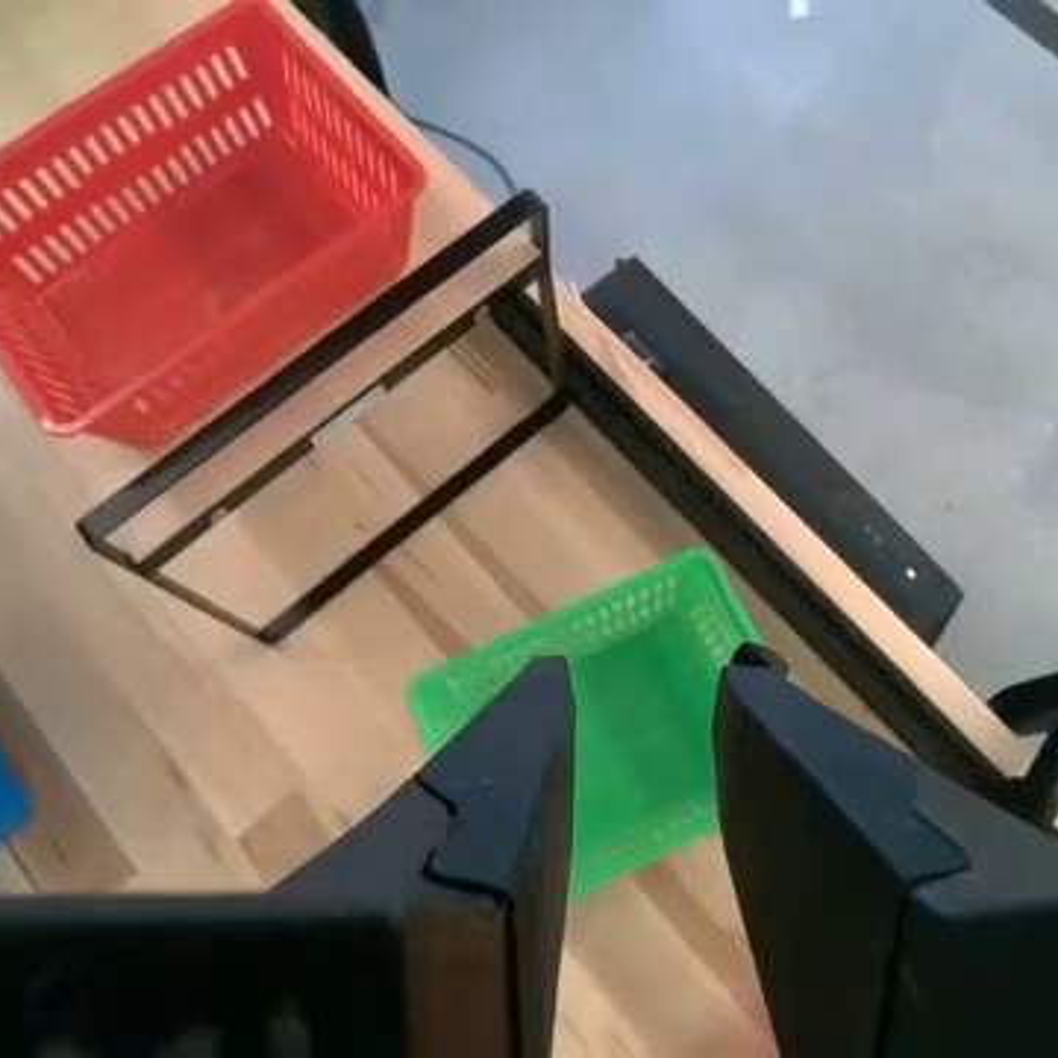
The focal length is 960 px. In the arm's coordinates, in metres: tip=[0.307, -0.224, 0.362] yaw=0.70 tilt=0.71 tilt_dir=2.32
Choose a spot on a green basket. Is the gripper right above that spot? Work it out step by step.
Green basket: pixel (648, 636)
Where the gripper would land: (614, 832)
Gap right in the image ≈ 0.019 m
Gap up in the image ≈ 0.097 m
Image right, in the arm's axes = (cos(yaw), sin(yaw)) = (cos(0.70), sin(0.70)) = (0.765, 0.644)
Image up, in the arm's axes = (-sin(yaw), cos(yaw)) = (-0.644, 0.765)
Move = gap right × image right + gap up × image up = 0.019 × (0.765, 0.644) + 0.097 × (-0.644, 0.765) = (-0.048, 0.086) m
New position = tip + move = (0.307, -0.224) + (-0.048, 0.086) = (0.259, -0.138) m
Length of the move = √((-0.048)² + 0.086²) = 0.098 m
Lined up (within 0.02 m)? 0.098 ≥ 0.02, so no
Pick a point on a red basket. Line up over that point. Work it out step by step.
Red basket: pixel (177, 230)
Where the gripper would land: (614, 832)
Gap right in the image ≈ -0.178 m
Gap up in the image ≈ 0.232 m
Image right, in the arm's axes = (cos(yaw), sin(yaw)) = (cos(0.70), sin(0.70)) = (0.765, 0.644)
Image up, in the arm's axes = (-sin(yaw), cos(yaw)) = (-0.644, 0.765)
Move = gap right × image right + gap up × image up = -0.178 × (0.765, 0.644) + 0.232 × (-0.644, 0.765) = (-0.286, 0.063) m
New position = tip + move = (0.307, -0.224) + (-0.286, 0.063) = (0.021, -0.161) m
Length of the move = √((-0.286)² + 0.063²) = 0.293 m
Lined up before the move (within 0.02 m)? 0.293 ≥ 0.02, so no
